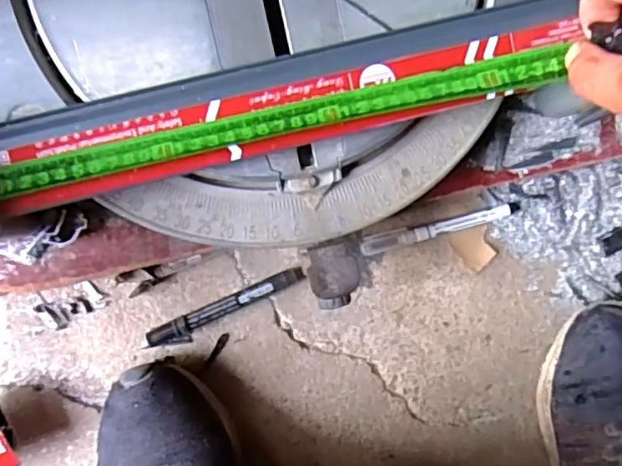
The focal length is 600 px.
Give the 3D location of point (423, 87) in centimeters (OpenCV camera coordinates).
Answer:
(6.8, -8.8, 36.3)

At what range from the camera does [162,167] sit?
35.4cm

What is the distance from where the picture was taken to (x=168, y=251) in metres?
0.447

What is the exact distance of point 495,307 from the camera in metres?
0.528

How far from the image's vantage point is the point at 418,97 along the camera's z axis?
36.2cm

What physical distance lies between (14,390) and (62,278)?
0.360ft

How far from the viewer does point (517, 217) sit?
1.705 feet

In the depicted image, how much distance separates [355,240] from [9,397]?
304 mm

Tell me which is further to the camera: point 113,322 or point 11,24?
point 113,322

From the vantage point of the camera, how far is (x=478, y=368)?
529 mm

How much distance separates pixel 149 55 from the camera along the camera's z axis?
1.192 feet

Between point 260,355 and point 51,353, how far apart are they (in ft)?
0.552

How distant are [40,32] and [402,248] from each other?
315 mm

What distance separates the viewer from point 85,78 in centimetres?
36.1

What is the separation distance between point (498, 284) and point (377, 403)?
14.8 cm

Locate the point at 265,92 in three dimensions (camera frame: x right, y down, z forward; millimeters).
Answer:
(-27, -84, 355)

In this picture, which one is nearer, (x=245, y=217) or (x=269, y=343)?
(x=245, y=217)

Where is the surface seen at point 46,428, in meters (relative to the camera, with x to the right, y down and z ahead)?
(-0.214, 0.158, 0.478)

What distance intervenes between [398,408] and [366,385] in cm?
3.7

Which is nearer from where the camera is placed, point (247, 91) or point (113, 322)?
point (247, 91)

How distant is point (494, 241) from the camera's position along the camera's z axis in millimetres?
520

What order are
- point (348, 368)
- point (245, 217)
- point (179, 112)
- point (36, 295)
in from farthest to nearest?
point (348, 368), point (36, 295), point (245, 217), point (179, 112)

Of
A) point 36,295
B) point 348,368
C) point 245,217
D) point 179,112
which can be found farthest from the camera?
point 348,368
